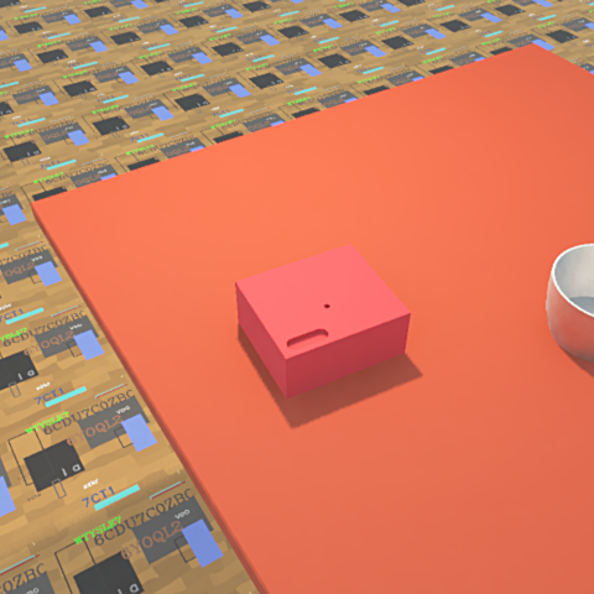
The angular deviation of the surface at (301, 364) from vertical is 0 degrees.
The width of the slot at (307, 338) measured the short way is 0.6 inches.
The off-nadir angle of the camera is 47 degrees.
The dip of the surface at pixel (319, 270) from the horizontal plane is 0 degrees.
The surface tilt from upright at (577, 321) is 3 degrees.
